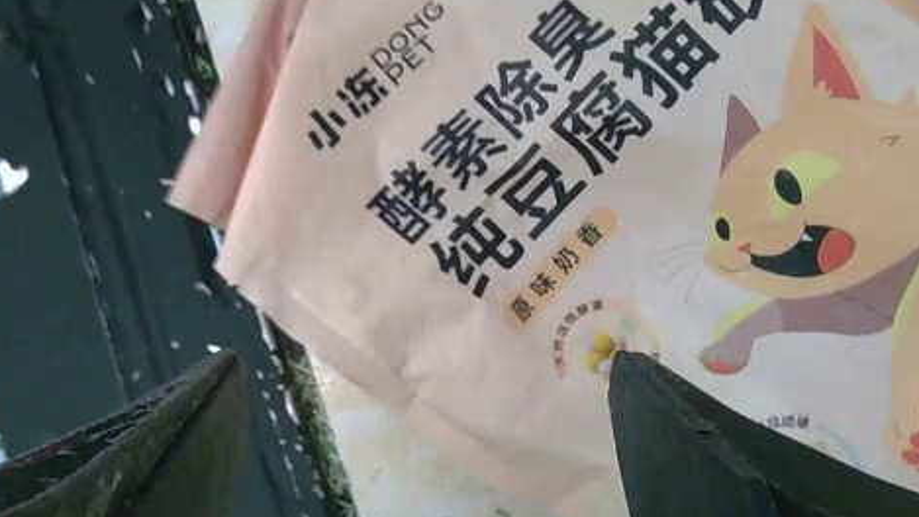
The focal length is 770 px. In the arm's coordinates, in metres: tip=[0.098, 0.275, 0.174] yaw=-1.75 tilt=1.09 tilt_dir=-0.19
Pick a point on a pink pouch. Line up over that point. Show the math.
Pink pouch: pixel (502, 157)
Where the gripper would land: (428, 391)
Gap right in the picture ≈ 0.024 m
Gap up in the picture ≈ 0.077 m
Picture right, in the arm's axes = (cos(yaw), sin(yaw)) = (cos(-1.75), sin(-1.75)) = (-0.178, -0.984)
Picture up, in the arm's axes = (-sin(yaw), cos(yaw)) = (0.984, -0.178)
Move = gap right × picture right + gap up × picture up = 0.024 × (-0.178, -0.984) + 0.077 × (0.984, -0.178) = (0.071, -0.037) m
Goal = tip + move = (0.098, 0.275) + (0.071, -0.037) = (0.169, 0.238) m
Length of the move = √(0.071² + (-0.037)²) = 0.080 m
Already lined up (within 0.02 m)? 0.080 ≥ 0.02, so no
